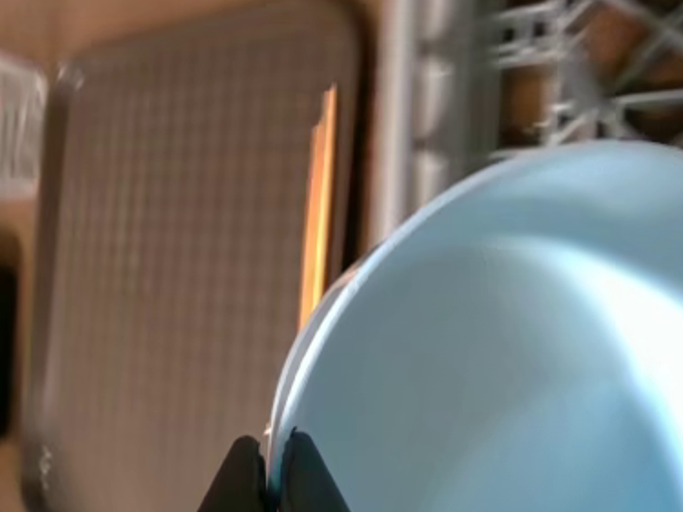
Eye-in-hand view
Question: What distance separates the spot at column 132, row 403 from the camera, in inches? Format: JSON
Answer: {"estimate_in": 16.8}

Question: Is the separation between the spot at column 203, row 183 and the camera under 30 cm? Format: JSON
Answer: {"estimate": false}

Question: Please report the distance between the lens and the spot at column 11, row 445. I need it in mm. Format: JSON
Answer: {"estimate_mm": 503}

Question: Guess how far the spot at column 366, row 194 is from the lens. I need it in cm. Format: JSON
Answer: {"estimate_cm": 34.4}

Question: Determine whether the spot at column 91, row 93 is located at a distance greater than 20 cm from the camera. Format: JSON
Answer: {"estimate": true}

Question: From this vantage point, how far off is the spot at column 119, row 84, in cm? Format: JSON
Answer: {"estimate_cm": 45.2}

